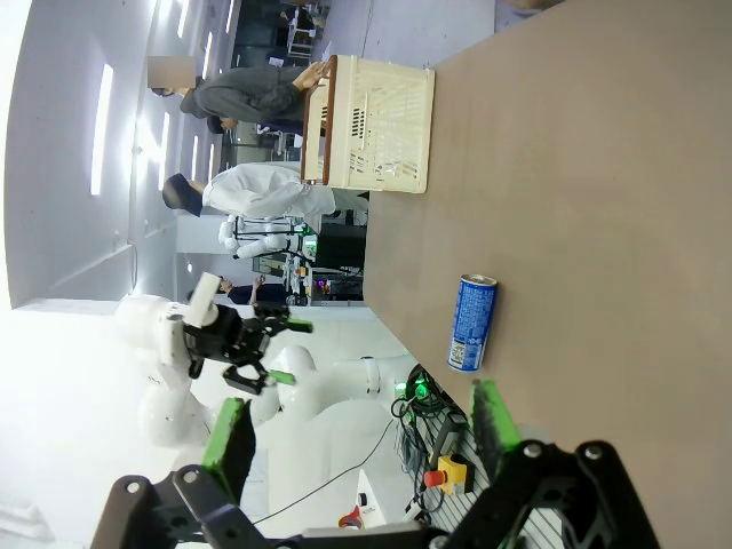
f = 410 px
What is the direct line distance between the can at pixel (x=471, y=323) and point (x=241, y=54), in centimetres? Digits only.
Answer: 712.3
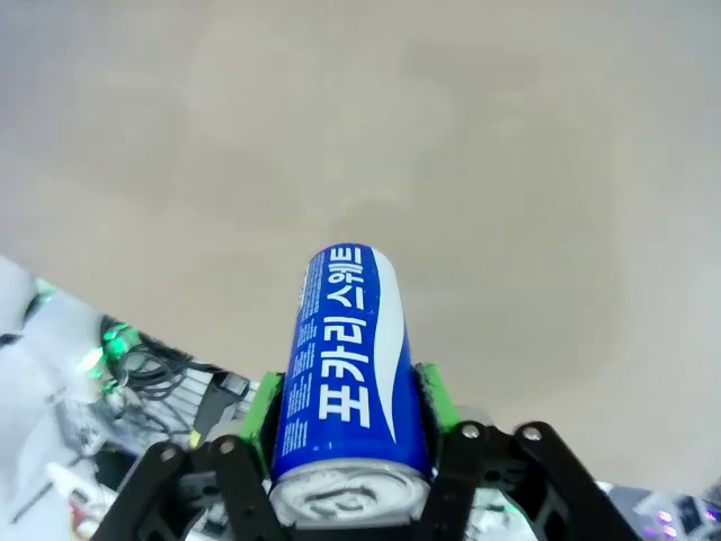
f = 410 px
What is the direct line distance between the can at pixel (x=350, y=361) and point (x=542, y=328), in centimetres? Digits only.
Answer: 23.0
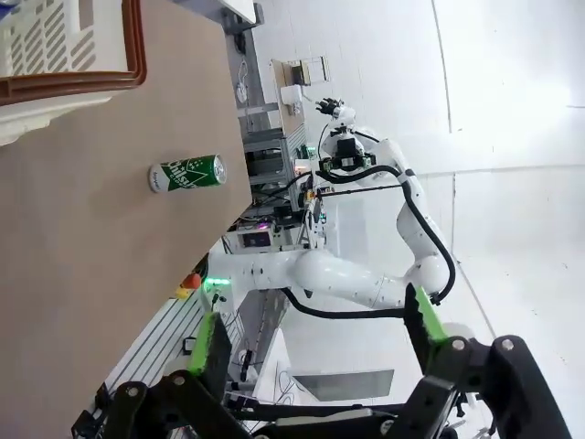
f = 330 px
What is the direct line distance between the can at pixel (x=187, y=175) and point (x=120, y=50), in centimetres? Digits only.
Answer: 32.8
